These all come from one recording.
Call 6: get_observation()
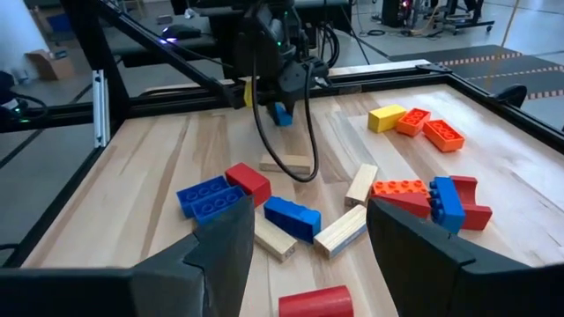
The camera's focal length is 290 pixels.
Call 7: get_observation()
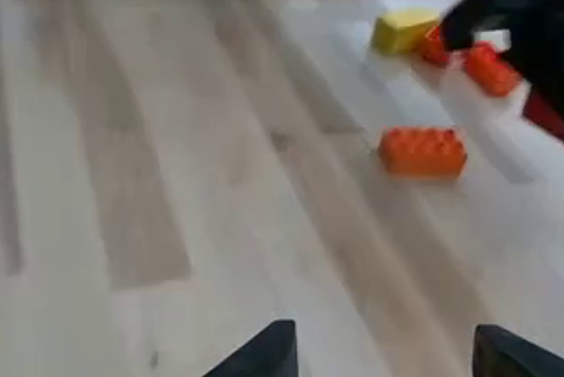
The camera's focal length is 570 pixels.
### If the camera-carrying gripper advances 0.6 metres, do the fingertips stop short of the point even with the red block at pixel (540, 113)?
No.

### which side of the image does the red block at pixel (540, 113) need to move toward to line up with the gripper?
Left.

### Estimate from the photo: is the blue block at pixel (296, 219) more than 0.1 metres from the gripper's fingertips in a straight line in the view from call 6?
Yes.

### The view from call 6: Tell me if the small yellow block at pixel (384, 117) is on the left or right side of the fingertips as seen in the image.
Right.

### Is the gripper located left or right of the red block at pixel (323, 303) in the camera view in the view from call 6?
Left.

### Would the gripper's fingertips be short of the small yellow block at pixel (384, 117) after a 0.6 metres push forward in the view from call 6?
No.

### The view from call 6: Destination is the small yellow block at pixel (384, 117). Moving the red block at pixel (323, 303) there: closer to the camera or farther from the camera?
Farther.

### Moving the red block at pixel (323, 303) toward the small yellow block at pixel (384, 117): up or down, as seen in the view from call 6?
Up.

